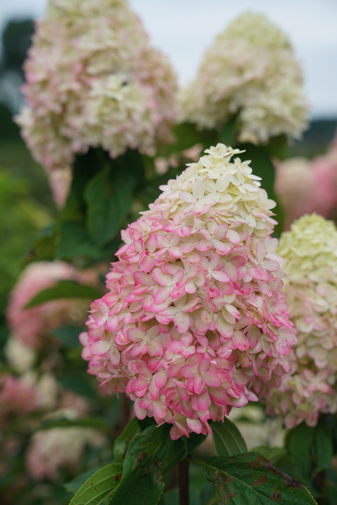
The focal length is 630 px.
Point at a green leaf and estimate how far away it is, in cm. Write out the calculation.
Pixel: (111, 196)
Endpoints: (93, 241), (131, 151)
Apparent span = √((131 - 93)² + (241 - 151)²) = 98 px
Real span ≈ 9.5 cm
Distance from the camera = focal length × real span / apparent span = 630 × 9.5 / 98 = 61.1 cm
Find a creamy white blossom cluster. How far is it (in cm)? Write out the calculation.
Pixel: (248, 84)
Endpoints: (245, 141), (252, 13)
Apparent span = √((252 - 245)² + (141 - 13)²) = 128 px
Real span ≈ 13.3 cm
Distance from the camera = focal length × real span / apparent span = 630 × 13.3 / 128 = 65.5 cm
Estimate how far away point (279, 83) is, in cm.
65.0
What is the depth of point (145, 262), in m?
0.404
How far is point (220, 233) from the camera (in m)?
0.402
